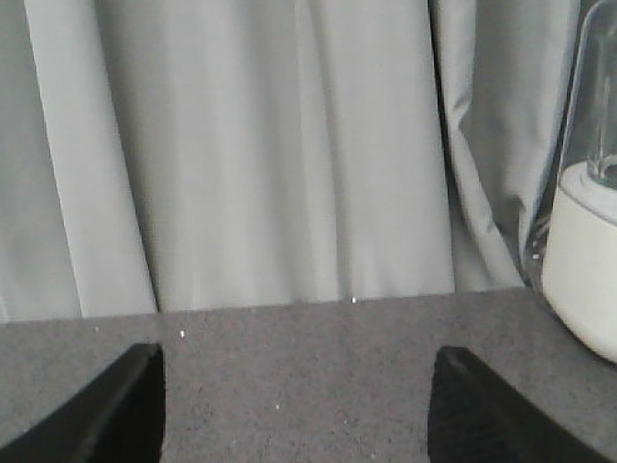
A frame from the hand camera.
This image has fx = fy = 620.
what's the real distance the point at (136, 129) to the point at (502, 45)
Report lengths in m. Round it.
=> 0.42
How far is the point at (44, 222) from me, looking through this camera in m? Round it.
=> 0.74
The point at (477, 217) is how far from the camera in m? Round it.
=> 0.75
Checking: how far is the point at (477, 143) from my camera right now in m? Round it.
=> 0.75
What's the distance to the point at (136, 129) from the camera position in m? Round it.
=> 0.71
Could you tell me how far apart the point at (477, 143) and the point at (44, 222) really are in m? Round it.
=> 0.52
